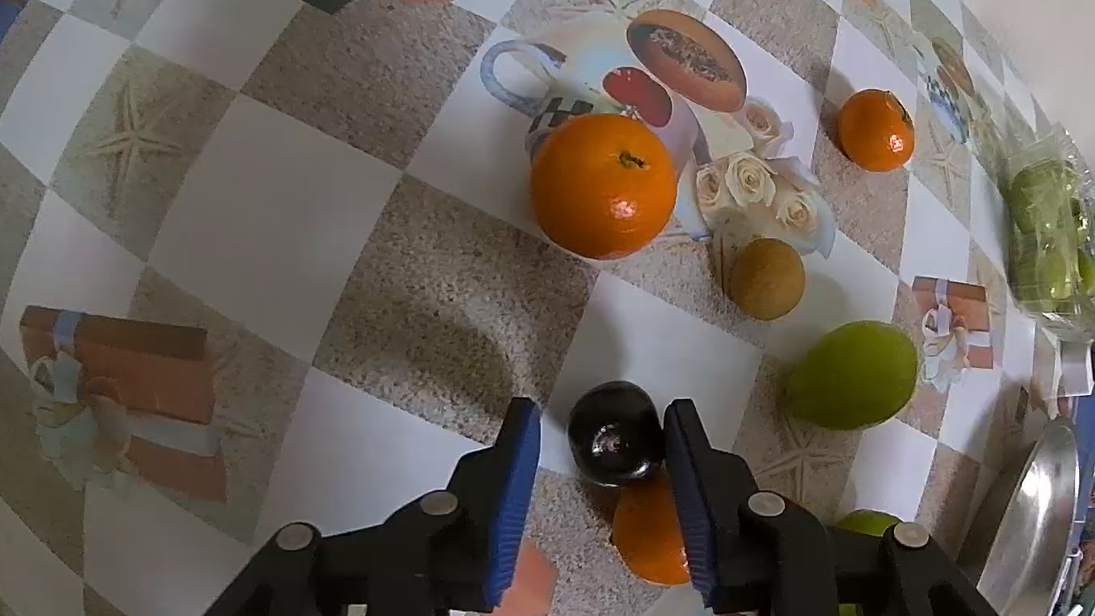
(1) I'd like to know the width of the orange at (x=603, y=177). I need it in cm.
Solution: 3.8 cm
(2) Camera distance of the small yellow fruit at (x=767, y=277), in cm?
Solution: 14.4 cm
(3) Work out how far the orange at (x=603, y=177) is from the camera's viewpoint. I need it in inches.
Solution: 4.6 in
